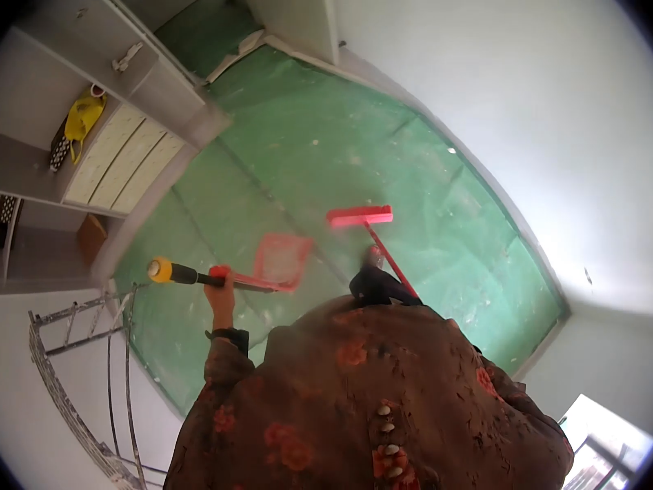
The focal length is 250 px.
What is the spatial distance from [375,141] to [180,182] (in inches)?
51.69

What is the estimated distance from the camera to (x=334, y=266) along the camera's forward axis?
1.36 m

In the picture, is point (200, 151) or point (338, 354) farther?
point (200, 151)

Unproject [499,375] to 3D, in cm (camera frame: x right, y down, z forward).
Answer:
(34.0, 25.3, 35.3)

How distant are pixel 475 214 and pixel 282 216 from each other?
1.14 meters

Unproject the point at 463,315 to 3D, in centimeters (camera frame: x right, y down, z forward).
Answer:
(80.4, 41.0, 127.0)

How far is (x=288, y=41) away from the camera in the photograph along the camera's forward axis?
1351 millimetres

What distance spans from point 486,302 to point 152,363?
2412 mm

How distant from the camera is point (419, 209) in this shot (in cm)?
132.4

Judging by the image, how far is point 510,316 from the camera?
1199 millimetres

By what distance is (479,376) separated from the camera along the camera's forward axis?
20.3cm

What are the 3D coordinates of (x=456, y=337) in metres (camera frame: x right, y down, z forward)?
(0.146, 0.104, 0.241)

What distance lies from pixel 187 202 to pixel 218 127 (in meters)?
0.55

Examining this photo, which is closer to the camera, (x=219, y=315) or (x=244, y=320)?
(x=219, y=315)

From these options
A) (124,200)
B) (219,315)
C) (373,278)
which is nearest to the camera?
(373,278)

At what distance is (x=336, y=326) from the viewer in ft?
1.00

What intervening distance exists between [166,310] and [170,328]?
0.446ft

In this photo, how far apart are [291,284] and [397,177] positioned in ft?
2.72

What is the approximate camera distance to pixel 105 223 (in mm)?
1455

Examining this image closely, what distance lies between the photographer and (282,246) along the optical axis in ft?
3.94

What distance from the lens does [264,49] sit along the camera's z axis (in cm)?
148.2

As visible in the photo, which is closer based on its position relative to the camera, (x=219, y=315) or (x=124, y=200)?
(x=219, y=315)

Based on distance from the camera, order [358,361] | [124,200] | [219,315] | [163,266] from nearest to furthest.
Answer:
[358,361] < [163,266] < [219,315] < [124,200]
